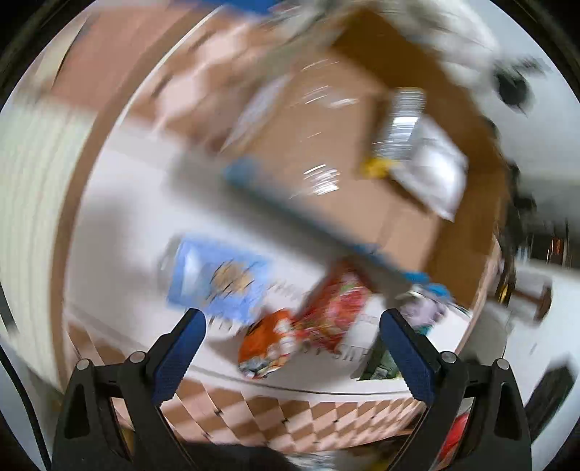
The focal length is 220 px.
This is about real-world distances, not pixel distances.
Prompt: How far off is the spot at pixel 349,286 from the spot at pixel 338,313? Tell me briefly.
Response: My estimate is 1.3 inches.

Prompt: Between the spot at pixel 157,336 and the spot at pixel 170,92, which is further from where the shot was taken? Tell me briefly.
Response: Farther: the spot at pixel 157,336

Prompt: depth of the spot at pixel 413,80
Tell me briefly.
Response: Approximately 7.2 inches.

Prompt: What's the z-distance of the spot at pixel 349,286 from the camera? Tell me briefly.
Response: The camera is 9.5 inches from the spot at pixel 349,286.

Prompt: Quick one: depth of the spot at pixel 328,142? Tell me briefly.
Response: The spot at pixel 328,142 sits about 8.7 inches away.

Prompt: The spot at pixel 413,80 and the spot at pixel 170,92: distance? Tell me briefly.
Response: 11.0 inches or so.

